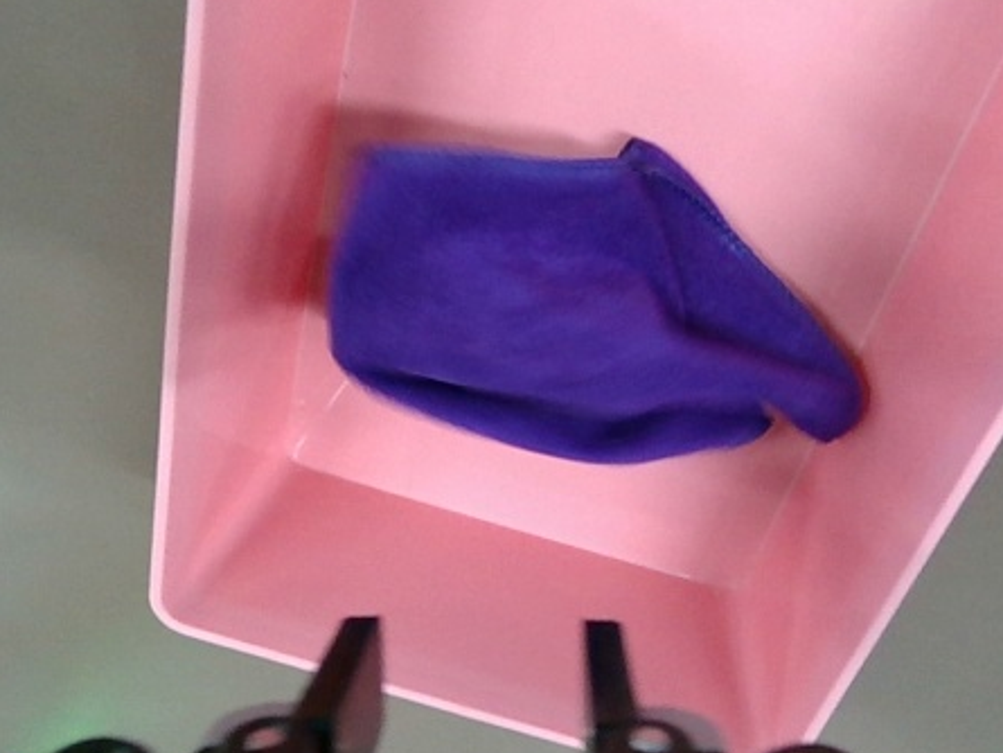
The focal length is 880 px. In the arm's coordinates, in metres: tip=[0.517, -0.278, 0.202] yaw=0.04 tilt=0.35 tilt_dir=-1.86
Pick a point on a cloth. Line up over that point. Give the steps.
Cloth: at (571, 309)
Spot straight below the gripper: (562, 318)
Gap right in the image ~ 0.003 m
Gap up in the image ~ 0.003 m
Image right, in the arm's axes = (cos(yaw), sin(yaw)) = (cos(0.04), sin(0.04)) = (0.999, 0.040)
Image up, in the arm's axes = (-sin(yaw), cos(yaw)) = (-0.040, 0.999)
Move = gap right * image right + gap up * image up = 0.003 * (0.999, 0.040) + 0.003 * (-0.040, 0.999) = (0.003, 0.003) m
Target = tip + move = (0.517, -0.278) + (0.003, 0.003) = (0.520, -0.275) m
Distance to move = sqrt(0.003**2 + 0.003**2) = 0.004 m
Lined up before the move (within 0.02 m)? 0.004 < 0.02, so yes
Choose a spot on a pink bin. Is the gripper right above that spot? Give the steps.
Pink bin: at (932, 39)
Spot straight below the gripper: (562, 318)
Gap right in the image ~ 0.124 m
Gap up in the image ~ 0.093 m
Image right, in the arm's axes = (cos(yaw), sin(yaw)) = (cos(0.04), sin(0.04)) = (0.999, 0.040)
Image up, in the arm's axes = (-sin(yaw), cos(yaw)) = (-0.040, 0.999)
Move = gap right * image right + gap up * image up = 0.124 * (0.999, 0.040) + 0.093 * (-0.040, 0.999) = (0.120, 0.098) m
Target = tip + move = (0.517, -0.278) + (0.120, 0.098) = (0.637, -0.180) m
Distance to move = sqrt(0.120**2 + 0.098**2) = 0.155 m
Lined up (within 0.02 m)? 0.155 >= 0.02, so no
